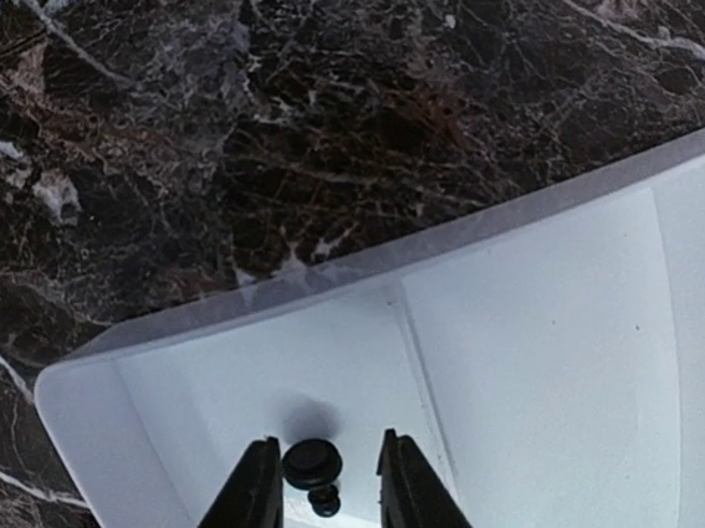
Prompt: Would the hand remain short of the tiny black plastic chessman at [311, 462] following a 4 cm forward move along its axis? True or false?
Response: False

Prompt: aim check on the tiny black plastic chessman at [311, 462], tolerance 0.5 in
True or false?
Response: False

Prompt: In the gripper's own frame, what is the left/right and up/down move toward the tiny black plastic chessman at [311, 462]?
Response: Left by 0.5 cm, down by 2.6 cm

